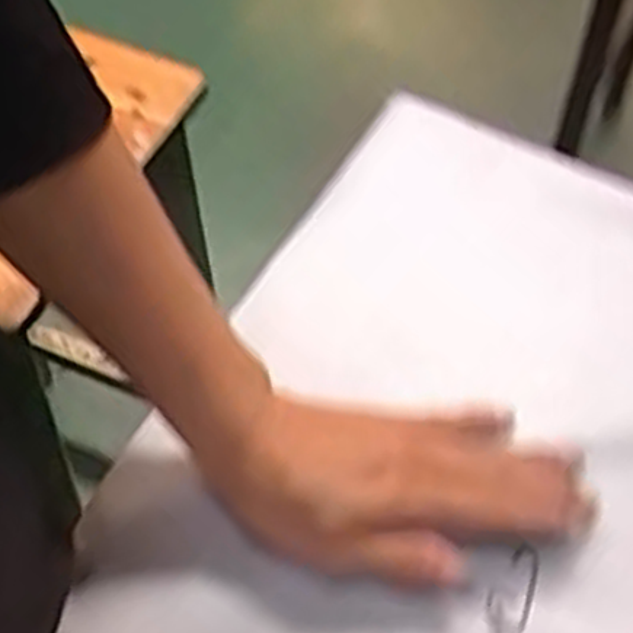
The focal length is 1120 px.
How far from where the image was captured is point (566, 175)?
591mm

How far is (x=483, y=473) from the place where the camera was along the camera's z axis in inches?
18.42

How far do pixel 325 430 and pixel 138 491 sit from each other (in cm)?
8.7

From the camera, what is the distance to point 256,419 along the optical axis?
442 mm

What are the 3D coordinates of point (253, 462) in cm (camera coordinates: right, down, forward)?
(-2.5, 5.7, 43.9)

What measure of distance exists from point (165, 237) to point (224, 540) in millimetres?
129

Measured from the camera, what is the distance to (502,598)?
1.508 feet

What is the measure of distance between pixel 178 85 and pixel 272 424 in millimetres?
501

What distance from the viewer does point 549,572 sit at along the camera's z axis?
0.47 m

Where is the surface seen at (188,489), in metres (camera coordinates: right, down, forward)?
(-0.055, 0.074, 0.472)

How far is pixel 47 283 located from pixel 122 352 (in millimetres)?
40

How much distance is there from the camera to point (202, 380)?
44.0cm

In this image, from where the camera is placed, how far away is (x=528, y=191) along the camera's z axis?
1.979 ft

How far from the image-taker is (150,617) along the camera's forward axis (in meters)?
0.44

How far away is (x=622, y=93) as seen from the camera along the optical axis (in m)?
1.70

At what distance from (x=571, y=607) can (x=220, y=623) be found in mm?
146

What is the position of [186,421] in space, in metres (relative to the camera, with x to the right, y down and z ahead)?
(-0.052, 0.042, 0.446)

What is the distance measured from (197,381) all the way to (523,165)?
249 millimetres
